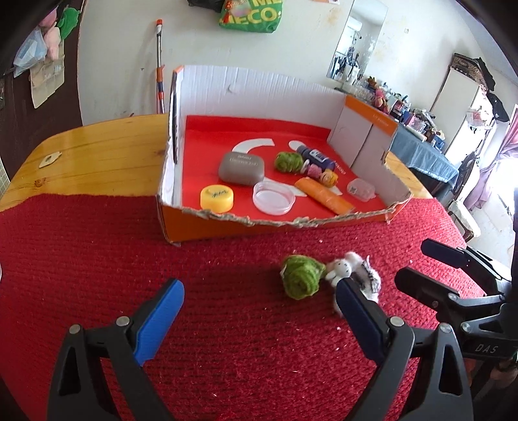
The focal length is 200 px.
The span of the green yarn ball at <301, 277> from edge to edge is 3.0 cm.
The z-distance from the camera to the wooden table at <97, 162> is 20.2 cm.
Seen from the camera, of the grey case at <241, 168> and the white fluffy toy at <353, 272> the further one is the grey case.
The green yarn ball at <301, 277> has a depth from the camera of 13.0 cm.
